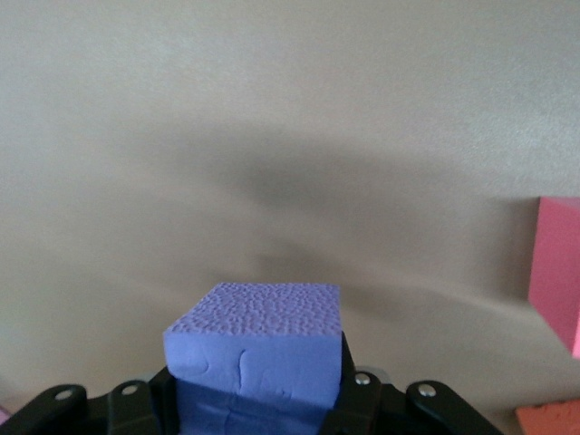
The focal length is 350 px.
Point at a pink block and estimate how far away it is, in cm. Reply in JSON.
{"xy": [555, 283], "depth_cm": 16.8}
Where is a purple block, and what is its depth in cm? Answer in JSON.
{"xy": [255, 351], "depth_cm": 10.8}
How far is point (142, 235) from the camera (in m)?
0.28
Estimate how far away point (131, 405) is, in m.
0.10
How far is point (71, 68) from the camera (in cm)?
28.2
